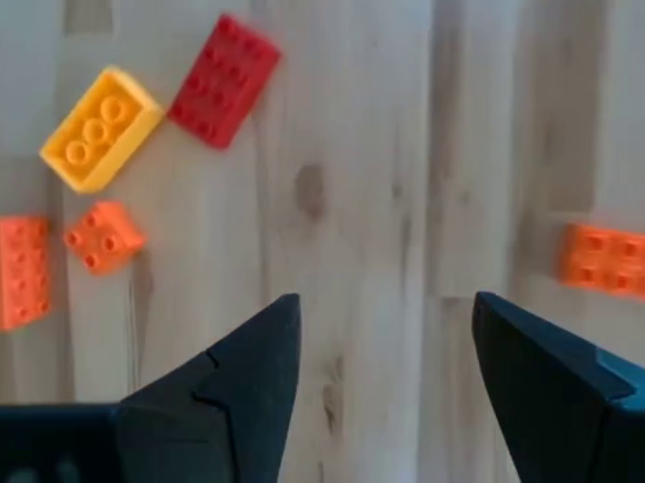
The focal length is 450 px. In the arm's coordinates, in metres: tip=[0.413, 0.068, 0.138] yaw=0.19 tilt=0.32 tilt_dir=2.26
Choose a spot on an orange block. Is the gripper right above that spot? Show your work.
Orange block: at (634, 267)
Where the gripper would land: (410, 251)
Offset right in the image ≈ 0.108 m
Offset up in the image ≈ -0.004 m
Image right, in the arm's axes = (cos(yaw), sin(yaw)) = (cos(0.19), sin(0.19)) = (0.982, 0.189)
Image up, in the arm's axes = (-sin(yaw), cos(yaw)) = (-0.189, 0.982)
Move = offset right · image right + offset up · image up = 0.108 · (0.982, 0.189) + (-0.004) · (-0.189, 0.982) = (0.107, 0.016) m
New position = tip + move = (0.413, 0.068) + (0.107, 0.016) = (0.520, 0.084) m
Length of the move = √(0.107² + 0.016²) = 0.108 m
Lined up (within 0.02 m)? 0.108 ≥ 0.02, so no
